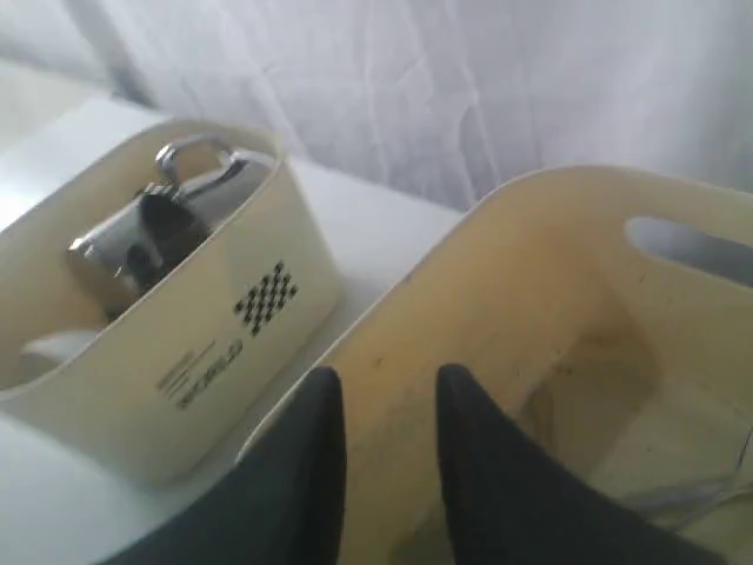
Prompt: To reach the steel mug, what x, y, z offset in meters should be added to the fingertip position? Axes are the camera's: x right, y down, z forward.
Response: (-0.141, -0.055, 0.277)

